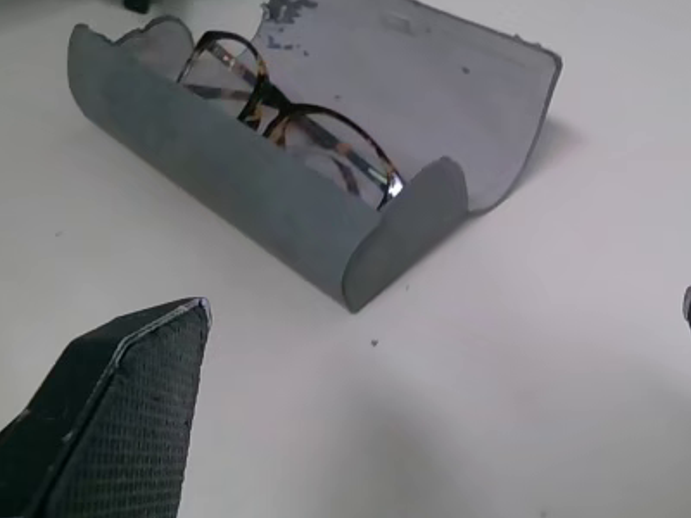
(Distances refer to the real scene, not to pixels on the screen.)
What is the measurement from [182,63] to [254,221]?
96 mm

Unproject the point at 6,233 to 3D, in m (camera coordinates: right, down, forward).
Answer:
(-0.118, -0.009, 0.247)

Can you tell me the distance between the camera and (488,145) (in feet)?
0.839

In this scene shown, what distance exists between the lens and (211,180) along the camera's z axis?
0.228 m

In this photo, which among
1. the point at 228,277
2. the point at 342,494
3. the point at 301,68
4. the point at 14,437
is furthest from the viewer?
the point at 301,68

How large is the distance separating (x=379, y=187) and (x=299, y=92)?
0.080 metres

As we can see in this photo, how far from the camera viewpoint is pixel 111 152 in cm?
28.0

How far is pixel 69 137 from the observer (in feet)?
0.945

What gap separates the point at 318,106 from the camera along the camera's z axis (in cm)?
26.7

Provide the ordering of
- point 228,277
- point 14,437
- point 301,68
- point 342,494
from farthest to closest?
point 301,68
point 228,277
point 342,494
point 14,437

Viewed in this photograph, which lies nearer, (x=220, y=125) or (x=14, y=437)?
(x=14, y=437)

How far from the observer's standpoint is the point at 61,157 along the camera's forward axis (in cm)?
27.8

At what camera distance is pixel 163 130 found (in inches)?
9.43

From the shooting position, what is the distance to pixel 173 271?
23.0 centimetres

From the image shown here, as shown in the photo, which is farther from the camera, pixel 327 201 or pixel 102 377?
pixel 327 201

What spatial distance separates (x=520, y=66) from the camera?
24.4cm

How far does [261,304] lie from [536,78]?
124 mm

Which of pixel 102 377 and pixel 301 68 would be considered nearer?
pixel 102 377

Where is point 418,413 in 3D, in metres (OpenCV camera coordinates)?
(0.020, 0.042, 0.184)

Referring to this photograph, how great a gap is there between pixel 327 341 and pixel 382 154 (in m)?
0.085

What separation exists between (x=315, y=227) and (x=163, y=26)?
0.422ft

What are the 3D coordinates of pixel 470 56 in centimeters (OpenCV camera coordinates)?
(4.6, -7.5, 25.5)

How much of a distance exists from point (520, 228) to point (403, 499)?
0.109 m
